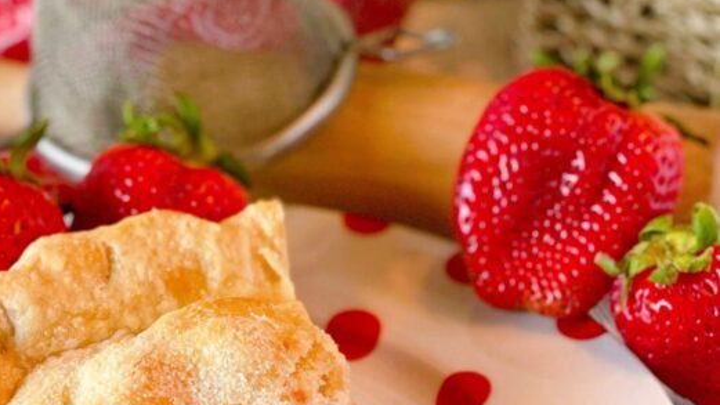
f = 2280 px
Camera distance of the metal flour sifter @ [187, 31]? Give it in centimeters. Around 57.6cm.
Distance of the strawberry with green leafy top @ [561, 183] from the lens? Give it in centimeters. Around 49.9cm.
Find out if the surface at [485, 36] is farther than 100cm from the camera No.
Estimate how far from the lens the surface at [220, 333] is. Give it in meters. Around 0.449m.
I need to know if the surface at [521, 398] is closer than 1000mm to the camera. Yes.
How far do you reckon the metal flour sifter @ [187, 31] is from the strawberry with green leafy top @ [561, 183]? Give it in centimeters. Around 12.0cm.
